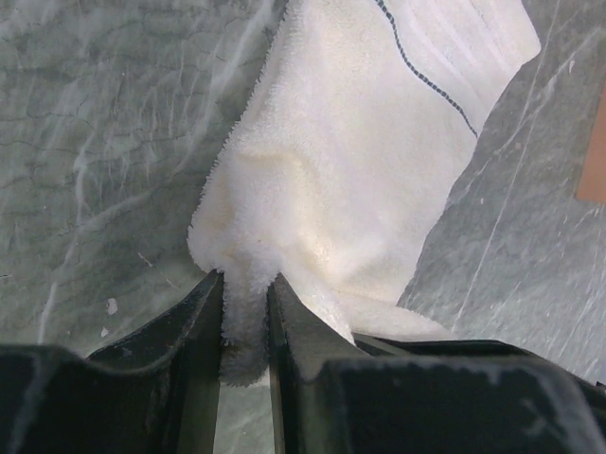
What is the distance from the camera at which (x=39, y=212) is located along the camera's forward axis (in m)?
0.131

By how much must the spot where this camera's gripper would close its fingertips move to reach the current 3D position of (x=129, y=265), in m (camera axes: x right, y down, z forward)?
(-0.048, -0.003, 0.007)

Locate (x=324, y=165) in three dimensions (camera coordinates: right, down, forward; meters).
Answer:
(0.008, -0.026, 0.173)

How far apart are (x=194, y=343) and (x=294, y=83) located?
0.112m

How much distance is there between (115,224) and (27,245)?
0.099 feet

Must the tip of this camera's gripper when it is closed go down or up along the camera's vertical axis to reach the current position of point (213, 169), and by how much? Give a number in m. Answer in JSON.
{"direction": "up", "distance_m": 0.042}

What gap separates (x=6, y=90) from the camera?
0.117 meters

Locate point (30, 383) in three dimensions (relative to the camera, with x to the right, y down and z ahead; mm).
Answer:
(-23, 13, 32)

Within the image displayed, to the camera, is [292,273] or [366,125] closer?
[292,273]

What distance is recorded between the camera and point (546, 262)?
0.417m

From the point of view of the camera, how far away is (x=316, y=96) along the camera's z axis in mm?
170

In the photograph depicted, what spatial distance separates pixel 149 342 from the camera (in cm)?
7.8

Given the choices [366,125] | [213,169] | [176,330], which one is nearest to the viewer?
[176,330]

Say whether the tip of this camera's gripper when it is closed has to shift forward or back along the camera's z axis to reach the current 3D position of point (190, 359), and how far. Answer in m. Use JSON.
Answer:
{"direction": "back", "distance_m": 0.063}

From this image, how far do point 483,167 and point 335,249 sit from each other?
0.169 metres

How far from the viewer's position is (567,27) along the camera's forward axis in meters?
0.325

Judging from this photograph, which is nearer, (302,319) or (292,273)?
(302,319)

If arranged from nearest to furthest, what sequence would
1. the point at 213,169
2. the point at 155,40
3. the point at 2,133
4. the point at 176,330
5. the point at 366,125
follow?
the point at 176,330 → the point at 2,133 → the point at 155,40 → the point at 213,169 → the point at 366,125

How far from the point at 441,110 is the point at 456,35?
0.038m

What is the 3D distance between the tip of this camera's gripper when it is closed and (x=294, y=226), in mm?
29

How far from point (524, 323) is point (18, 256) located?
1.431 ft

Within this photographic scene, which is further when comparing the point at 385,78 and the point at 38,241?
the point at 385,78

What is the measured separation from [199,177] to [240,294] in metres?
0.056

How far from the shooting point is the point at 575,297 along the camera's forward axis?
0.497 m

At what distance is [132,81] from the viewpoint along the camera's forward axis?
0.140 m

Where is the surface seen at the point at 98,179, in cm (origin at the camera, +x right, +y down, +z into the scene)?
(-7.3, -1.7, 14.0)

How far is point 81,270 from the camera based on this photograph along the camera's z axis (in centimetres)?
14.4
